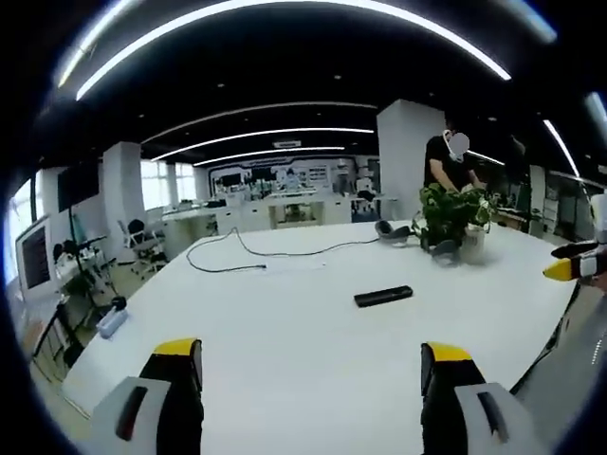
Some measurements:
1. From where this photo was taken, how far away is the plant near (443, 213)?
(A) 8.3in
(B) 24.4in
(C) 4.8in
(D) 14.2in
(B) 24.4in
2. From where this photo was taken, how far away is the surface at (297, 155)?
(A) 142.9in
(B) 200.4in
(B) 200.4in
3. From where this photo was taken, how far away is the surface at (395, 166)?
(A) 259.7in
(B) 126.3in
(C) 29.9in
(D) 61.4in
(B) 126.3in
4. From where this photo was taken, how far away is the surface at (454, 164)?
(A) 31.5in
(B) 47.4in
(B) 47.4in
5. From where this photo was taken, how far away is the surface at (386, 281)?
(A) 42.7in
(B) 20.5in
(B) 20.5in
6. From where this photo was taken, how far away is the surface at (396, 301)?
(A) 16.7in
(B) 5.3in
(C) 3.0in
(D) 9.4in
(A) 16.7in
